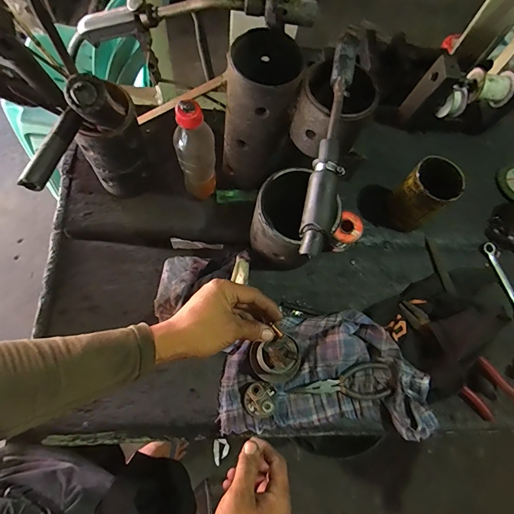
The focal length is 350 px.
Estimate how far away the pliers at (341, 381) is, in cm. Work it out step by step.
Opposite edges: (289, 392), (393, 388)
Physical span across the line of sight ≈ 15.2 cm
Span in pixels = √((393 - 289)² + (392 - 388)²) = 104 px
Depth = focal length · physical span / span in pixels = 350 · 15.2 / 104 = 51.2 cm
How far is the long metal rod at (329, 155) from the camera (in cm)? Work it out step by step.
Opposite edges: (356, 28), (310, 258)
Physical span across the line of sight ≈ 24.6 cm
Span in pixels = √((356 - 310)² + (258 - 28)²) = 235 px
Depth = focal length · physical span / span in pixels = 350 · 24.6 / 235 = 36.6 cm
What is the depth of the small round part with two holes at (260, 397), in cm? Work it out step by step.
Opposite edges: (258, 381), (258, 418)
Physical span across the line of sight ≈ 5.1 cm
Span in pixels = 418 - 381 = 37 px
Depth = focal length · physical span / span in pixels = 350 · 5.1 / 37 = 48.2 cm
